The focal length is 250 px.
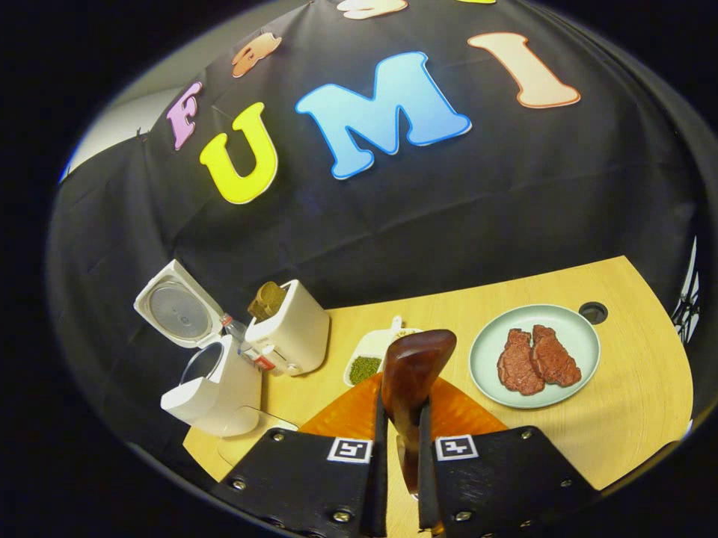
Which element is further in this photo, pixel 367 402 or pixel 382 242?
pixel 382 242

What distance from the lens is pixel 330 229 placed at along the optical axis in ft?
2.076

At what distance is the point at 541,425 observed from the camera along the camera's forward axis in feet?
0.551

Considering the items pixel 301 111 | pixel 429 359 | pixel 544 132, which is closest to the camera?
pixel 429 359

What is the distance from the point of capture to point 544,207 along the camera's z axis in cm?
38.3

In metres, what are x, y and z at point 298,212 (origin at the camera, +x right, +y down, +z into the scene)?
(-0.170, -0.174, 0.633)

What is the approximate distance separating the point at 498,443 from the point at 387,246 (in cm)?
57.1

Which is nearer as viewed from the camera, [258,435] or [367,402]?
[367,402]

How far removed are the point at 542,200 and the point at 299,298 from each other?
2.006 ft

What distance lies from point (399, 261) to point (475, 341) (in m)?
0.333

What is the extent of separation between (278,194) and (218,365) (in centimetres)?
51.3

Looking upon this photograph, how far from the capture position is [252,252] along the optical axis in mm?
757

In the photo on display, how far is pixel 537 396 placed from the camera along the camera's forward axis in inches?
7.93

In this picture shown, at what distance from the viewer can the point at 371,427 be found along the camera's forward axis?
7.9 cm

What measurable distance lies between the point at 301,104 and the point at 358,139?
20.0cm

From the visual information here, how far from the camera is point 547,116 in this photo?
0.267 metres

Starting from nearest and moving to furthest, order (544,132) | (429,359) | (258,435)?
(429,359) → (544,132) → (258,435)

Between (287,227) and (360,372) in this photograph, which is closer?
(360,372)

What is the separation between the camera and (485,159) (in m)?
0.392

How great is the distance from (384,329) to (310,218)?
0.380m

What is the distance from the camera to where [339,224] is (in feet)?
2.021

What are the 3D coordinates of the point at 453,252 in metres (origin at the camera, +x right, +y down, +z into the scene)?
(0.226, -0.047, 0.542)

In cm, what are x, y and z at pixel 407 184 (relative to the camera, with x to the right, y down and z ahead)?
(10.1, -21.4, 49.4)
